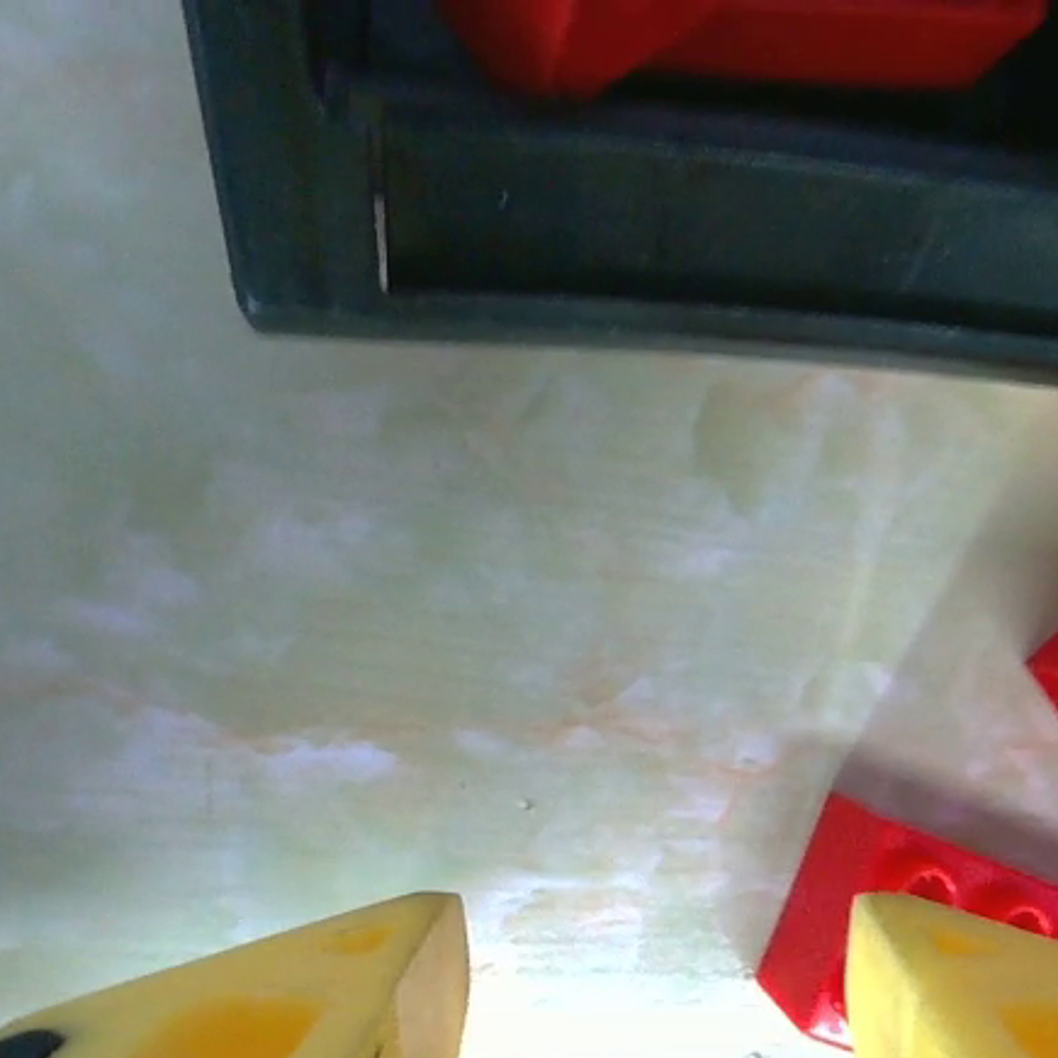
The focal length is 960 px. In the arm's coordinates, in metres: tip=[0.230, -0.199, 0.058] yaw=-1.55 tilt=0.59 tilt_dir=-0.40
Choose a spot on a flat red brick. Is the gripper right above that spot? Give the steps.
Flat red brick: at (854, 869)
Going straight down, the gripper lands at: (572, 793)
Offset right in the picture: about 0.038 m
Offset up in the picture: about -0.009 m
Picture right, in the arm's axes = (cos(yaw), sin(yaw)) = (cos(-1.55), sin(-1.55)) = (0.021, -1.000)
Picture up, in the arm's axes = (-sin(yaw), cos(yaw)) = (1.000, 0.021)
Move = offset right * picture right + offset up * picture up = 0.038 * (0.021, -1.000) + (-0.009) * (1.000, 0.021) = (-0.008, -0.038) m
Target = tip + move = (0.230, -0.199) + (-0.008, -0.038) = (0.222, -0.237) m
Distance to move = sqrt((-0.008)^2 + (-0.038)^2) = 0.039 m
Lined up (within 0.02 m)? 0.039 >= 0.02, so no
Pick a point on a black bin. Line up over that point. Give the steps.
Black bin: at (716, 244)
Going straight down, the gripper lands at: (572, 793)
Offset right in the picture: about 0.008 m
Offset up in the picture: about 0.068 m
Picture right, in the arm's axes = (cos(yaw), sin(yaw)) = (cos(-1.55), sin(-1.55)) = (0.021, -1.000)
Picture up, in the arm's axes = (-sin(yaw), cos(yaw)) = (1.000, 0.021)
Move = offset right * picture right + offset up * picture up = 0.008 * (0.021, -1.000) + 0.068 * (1.000, 0.021) = (0.068, -0.007) m
Target = tip + move = (0.230, -0.199) + (0.068, -0.007) = (0.298, -0.206) m
Distance to move = sqrt(0.068^2 + (-0.007)^2) = 0.068 m
Already lined up (within 0.02 m)? 0.068 >= 0.02, so no
